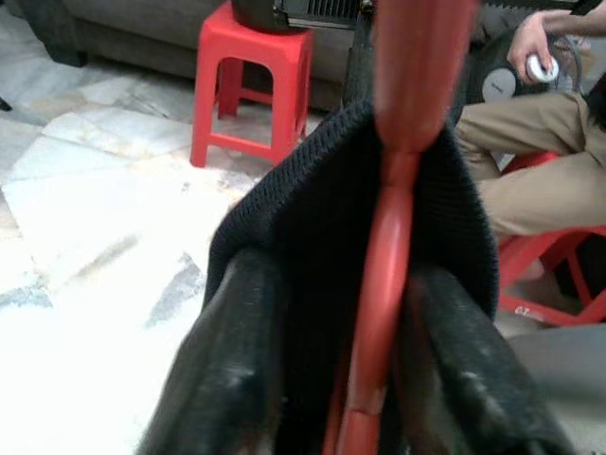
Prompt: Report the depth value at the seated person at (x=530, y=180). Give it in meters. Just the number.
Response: 0.742

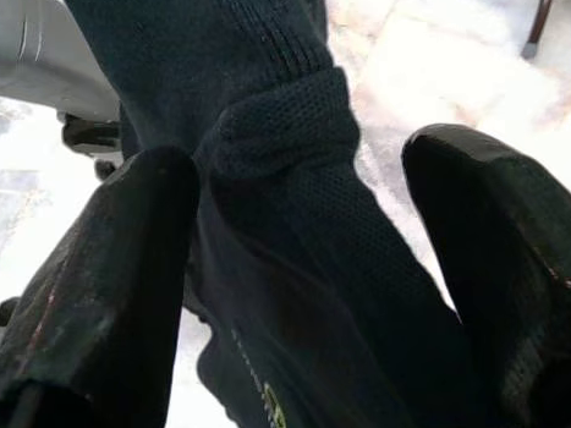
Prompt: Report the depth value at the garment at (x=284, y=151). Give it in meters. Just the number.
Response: 0.079

